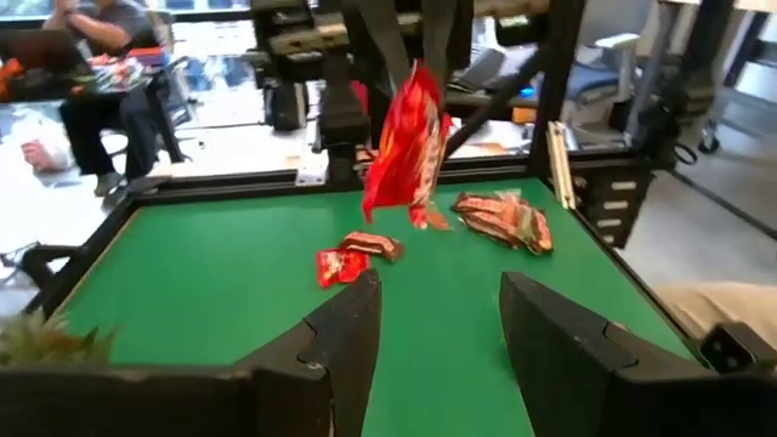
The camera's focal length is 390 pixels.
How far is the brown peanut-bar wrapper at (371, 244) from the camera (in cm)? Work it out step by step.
Real span ~ 8.2 cm
Edges: (345, 237), (401, 252)
Apparent span = sqrt((401 - 345)**2 + (252 - 237)**2) = 58 px
Depth = focal length * real span / apparent span = 390 * 8.2 / 58 = 55.1 cm
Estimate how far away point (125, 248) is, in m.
0.573
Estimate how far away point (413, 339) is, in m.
0.432
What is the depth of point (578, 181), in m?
0.751
